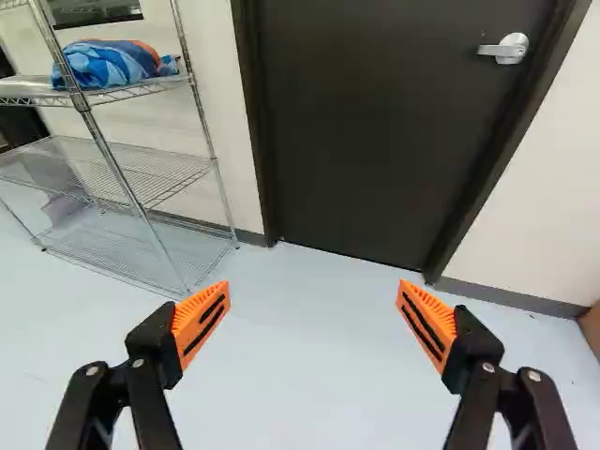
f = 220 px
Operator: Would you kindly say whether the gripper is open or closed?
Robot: The gripper is open.
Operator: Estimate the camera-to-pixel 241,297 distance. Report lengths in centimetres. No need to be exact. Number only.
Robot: 111
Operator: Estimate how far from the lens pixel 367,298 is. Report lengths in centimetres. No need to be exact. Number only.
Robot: 113
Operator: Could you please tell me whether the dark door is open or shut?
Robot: It is shut.
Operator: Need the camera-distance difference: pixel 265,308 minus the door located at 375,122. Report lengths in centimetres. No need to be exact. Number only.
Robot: 19
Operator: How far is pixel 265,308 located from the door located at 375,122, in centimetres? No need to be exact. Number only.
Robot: 94
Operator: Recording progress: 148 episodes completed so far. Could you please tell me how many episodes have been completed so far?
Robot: 148 episodes
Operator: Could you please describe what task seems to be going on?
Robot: The gripper is facing a door with nothing in its grasp, but no clear task is under way yet.
